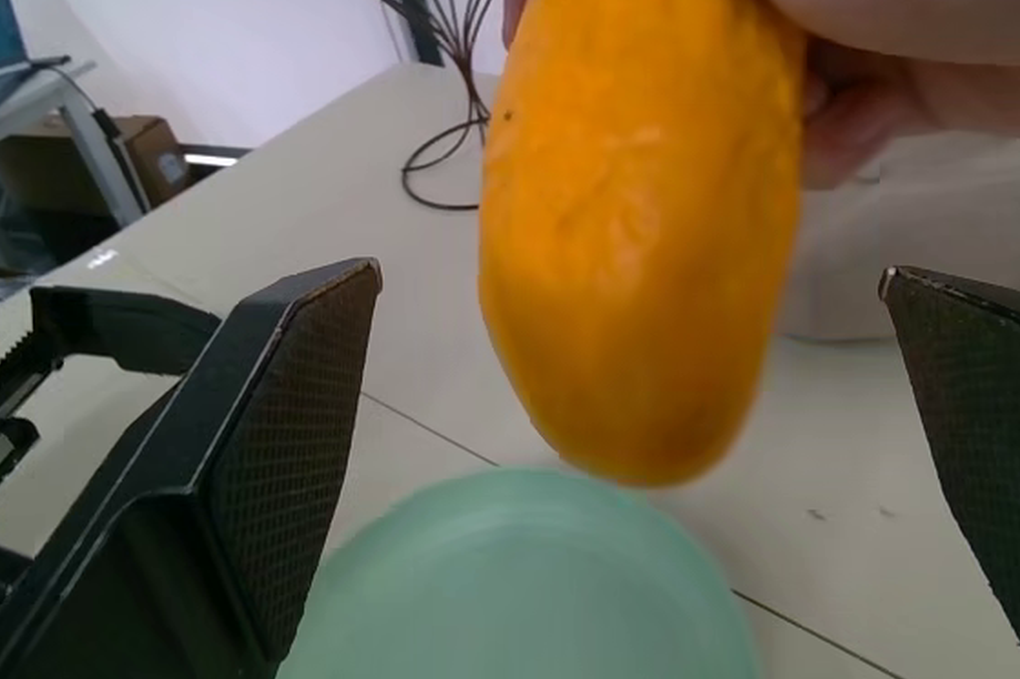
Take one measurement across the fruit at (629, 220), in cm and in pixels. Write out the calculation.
Real size ≈ 4.7 cm
Edges: (479, 209), (795, 233)
Size in the image = √((795 − 479)² + (233 − 209)²) = 317 px
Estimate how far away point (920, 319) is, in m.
0.095
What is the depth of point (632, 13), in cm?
10.5
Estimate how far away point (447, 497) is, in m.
0.336
